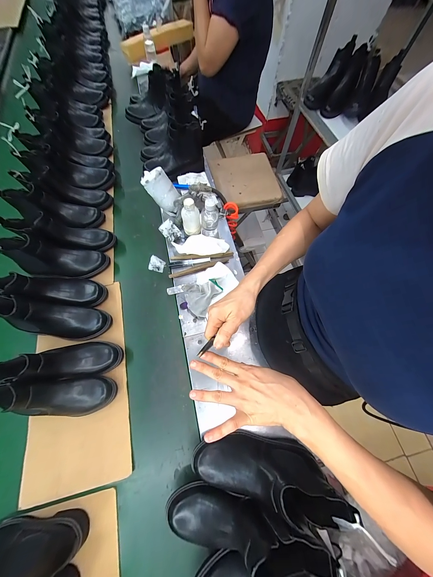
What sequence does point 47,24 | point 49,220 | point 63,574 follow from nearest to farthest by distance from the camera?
point 63,574, point 49,220, point 47,24

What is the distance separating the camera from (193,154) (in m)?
0.828

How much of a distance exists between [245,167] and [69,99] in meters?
0.905

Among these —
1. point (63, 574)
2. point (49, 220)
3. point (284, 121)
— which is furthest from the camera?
point (284, 121)

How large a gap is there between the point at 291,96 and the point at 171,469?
2.016m

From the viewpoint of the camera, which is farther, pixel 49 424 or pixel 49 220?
pixel 49 220

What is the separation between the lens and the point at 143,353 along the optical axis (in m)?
0.600

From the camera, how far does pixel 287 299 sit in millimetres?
382

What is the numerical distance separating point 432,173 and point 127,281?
713 millimetres

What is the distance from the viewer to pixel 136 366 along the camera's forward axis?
1.922 ft

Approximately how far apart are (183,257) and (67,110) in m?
0.958

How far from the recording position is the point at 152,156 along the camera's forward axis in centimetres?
81.0

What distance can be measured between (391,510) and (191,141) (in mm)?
1025

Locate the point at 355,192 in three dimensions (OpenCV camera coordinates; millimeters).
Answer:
(155, -106, 220)

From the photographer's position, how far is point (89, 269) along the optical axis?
646 millimetres

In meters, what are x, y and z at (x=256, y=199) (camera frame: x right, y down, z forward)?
(0.172, -0.383, 0.850)

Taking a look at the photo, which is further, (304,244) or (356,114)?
(356,114)

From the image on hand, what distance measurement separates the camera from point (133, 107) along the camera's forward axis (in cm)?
94.2

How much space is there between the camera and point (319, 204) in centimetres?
33.7

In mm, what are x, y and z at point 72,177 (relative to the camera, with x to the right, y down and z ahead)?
(-554, -425, 759)

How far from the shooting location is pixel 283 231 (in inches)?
15.23

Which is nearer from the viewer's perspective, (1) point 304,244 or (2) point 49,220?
(1) point 304,244

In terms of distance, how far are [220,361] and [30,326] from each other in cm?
56.1
